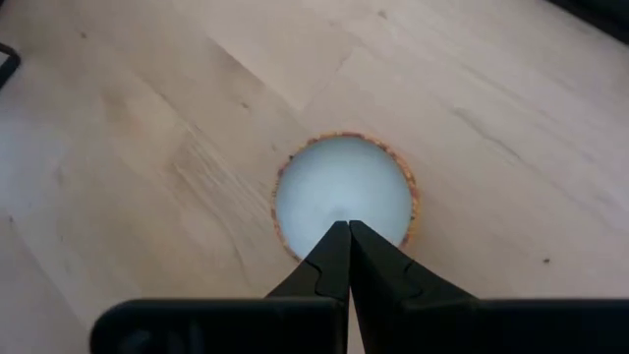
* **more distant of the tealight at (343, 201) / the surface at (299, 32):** The surface at (299, 32)
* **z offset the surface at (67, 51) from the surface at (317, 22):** 4.9cm
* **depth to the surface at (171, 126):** 19.3cm
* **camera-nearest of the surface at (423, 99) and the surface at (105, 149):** The surface at (423, 99)
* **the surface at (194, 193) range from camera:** 18.4cm
